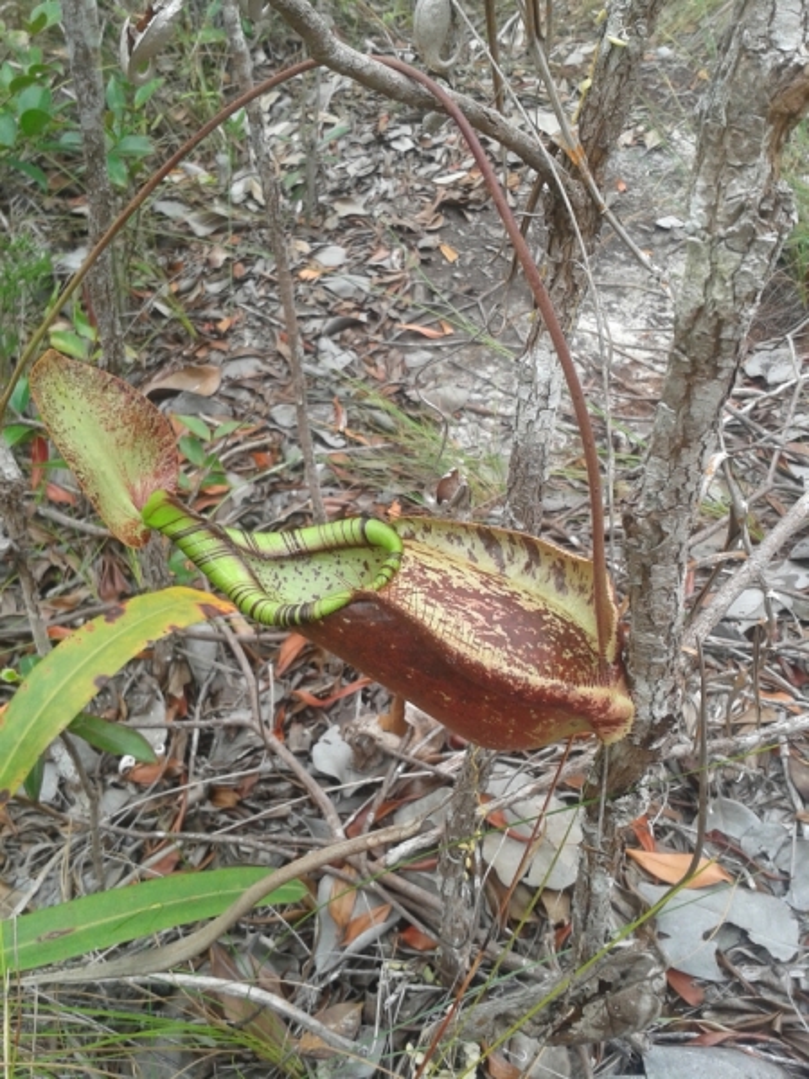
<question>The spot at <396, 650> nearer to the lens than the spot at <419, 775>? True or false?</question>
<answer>true</answer>
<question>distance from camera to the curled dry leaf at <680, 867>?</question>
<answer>Its depth is about 657 mm.</answer>
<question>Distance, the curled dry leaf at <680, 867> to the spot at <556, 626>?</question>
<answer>Around 252 mm.</answer>
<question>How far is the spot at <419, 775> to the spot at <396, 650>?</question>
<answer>Straight line: 285 mm.</answer>
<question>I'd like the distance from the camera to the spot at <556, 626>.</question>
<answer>Approximately 466 mm.</answer>
